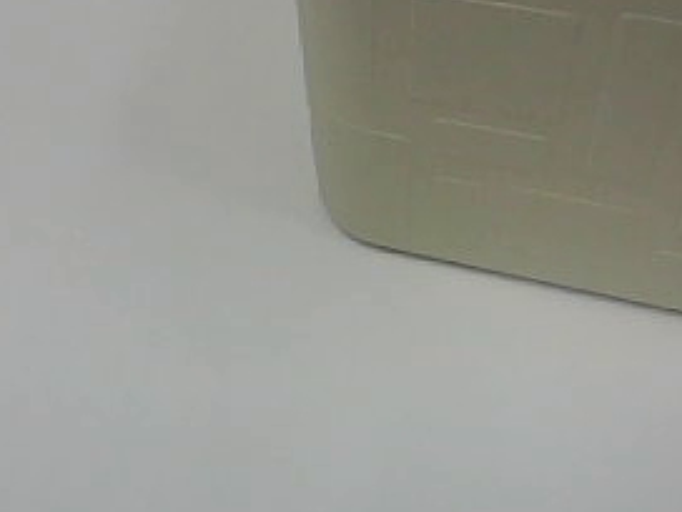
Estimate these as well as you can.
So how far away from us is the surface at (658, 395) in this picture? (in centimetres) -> About 43.2 cm from the camera.
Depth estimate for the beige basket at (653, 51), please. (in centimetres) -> 35.5 cm from the camera.
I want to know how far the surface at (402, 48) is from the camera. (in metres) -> Depth: 0.379 m.
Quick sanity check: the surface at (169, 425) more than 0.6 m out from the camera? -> No.
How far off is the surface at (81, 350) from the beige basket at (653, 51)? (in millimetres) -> Roughly 218 mm in a straight line.
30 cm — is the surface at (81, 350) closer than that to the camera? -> No.
